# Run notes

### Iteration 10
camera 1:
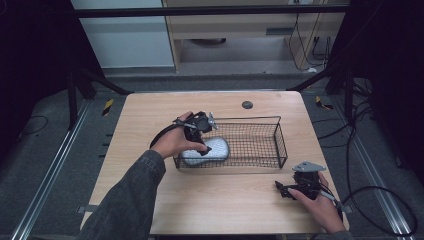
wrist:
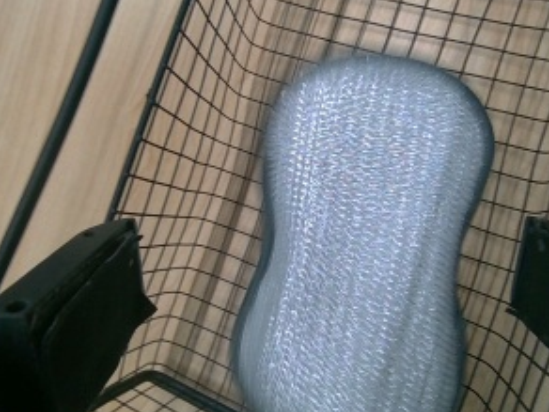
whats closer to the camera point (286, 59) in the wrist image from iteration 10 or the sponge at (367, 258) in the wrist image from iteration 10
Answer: sponge at (367, 258) in the wrist image from iteration 10

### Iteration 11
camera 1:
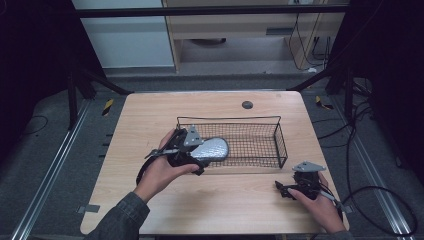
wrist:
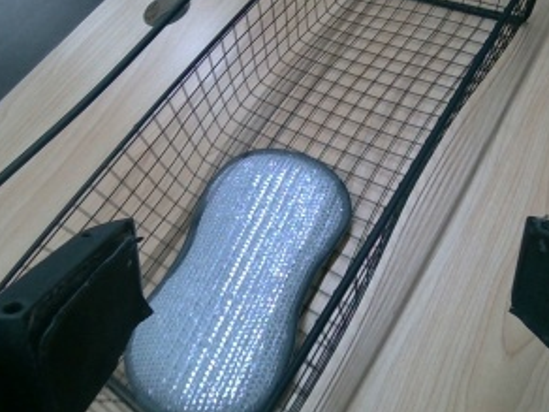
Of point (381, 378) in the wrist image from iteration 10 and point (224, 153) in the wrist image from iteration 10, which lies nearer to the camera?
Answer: point (381, 378) in the wrist image from iteration 10
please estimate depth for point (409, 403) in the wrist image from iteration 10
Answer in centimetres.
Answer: 15.8
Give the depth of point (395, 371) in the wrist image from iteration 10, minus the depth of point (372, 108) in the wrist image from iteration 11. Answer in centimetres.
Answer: -13.8
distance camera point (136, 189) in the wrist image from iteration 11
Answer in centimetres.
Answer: 31.2
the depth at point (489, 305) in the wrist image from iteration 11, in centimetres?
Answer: 22.0
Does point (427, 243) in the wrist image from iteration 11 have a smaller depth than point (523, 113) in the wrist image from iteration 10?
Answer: no
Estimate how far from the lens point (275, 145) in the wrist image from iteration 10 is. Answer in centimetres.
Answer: 18.6
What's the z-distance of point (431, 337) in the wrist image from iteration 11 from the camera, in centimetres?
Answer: 22.0
